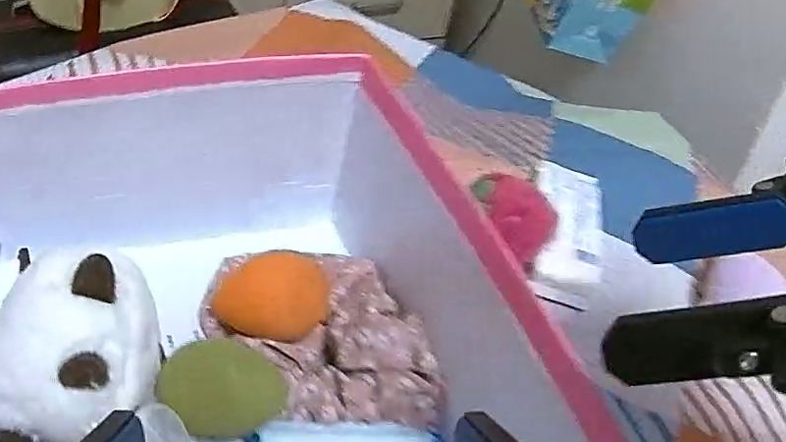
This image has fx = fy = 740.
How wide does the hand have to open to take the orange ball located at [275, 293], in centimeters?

4.7 centimeters

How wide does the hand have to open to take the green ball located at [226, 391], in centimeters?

4.3 centimeters

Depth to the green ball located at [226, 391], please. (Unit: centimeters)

28.0 centimeters

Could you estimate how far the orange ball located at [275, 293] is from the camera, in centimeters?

30.4 centimeters

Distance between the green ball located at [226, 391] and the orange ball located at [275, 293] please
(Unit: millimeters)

48 millimeters

